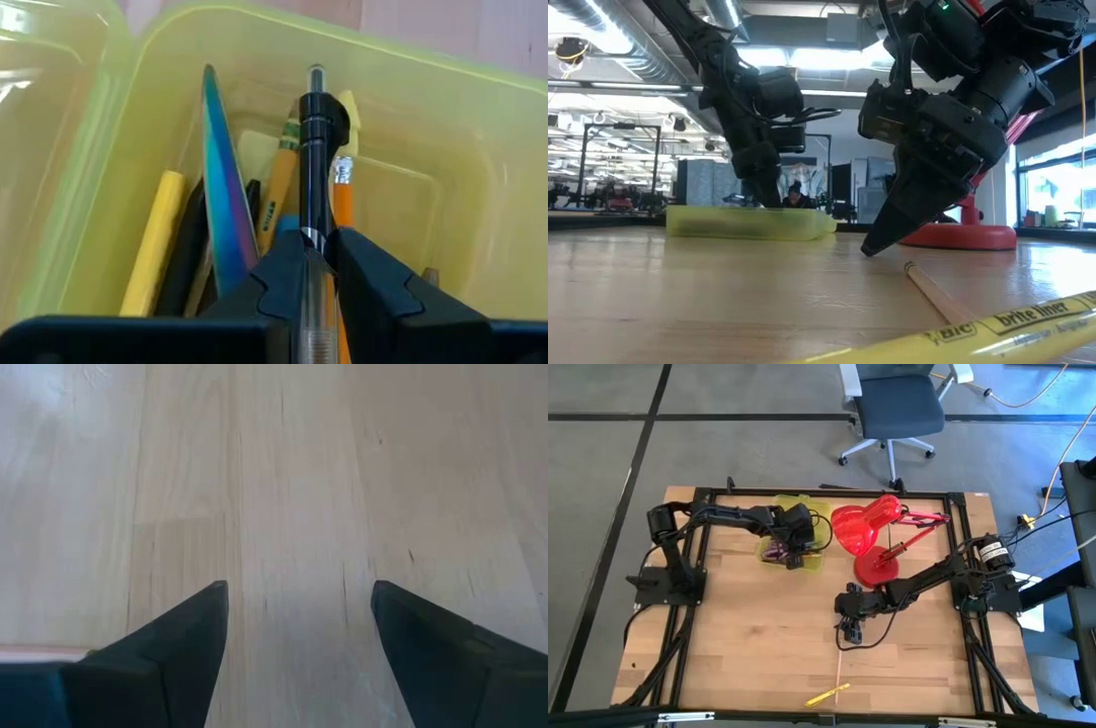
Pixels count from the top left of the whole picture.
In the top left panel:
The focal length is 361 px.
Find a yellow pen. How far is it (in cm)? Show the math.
Location: (153, 241)
Endpoints: (141, 241), (168, 249)
Apparent size = √((168 − 141)² + (249 − 241)²) = 28 px
Actual size ≈ 1.0 cm
Distance = focal length × actual size ÷ apparent size = 361 × 1.0 ÷ 28 = 12.9 cm
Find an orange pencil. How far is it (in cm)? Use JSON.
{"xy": [344, 196], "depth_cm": 13.1}
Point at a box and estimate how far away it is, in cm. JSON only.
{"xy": [467, 86], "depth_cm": 14.5}
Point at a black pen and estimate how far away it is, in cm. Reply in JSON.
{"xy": [311, 137], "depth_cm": 11.2}
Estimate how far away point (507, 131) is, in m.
0.143
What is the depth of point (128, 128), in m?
0.138
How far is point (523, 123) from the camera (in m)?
0.144
